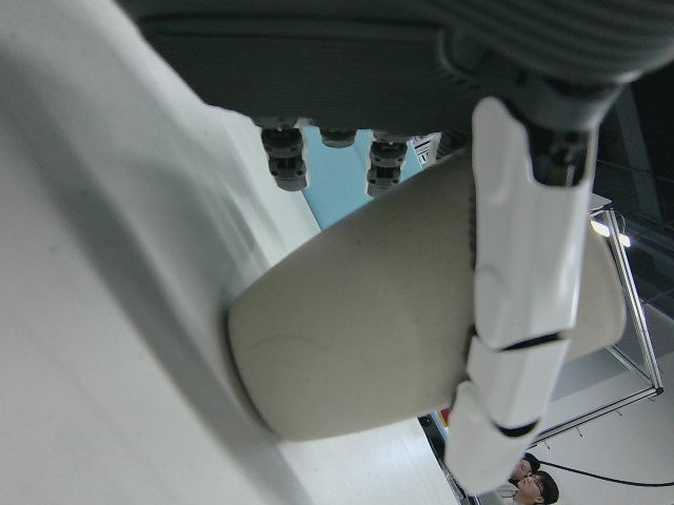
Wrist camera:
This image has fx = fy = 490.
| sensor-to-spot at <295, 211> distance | 40 cm |
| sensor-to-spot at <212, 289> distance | 16 cm |
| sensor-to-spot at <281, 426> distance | 14 cm |
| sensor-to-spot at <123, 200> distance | 13 cm |
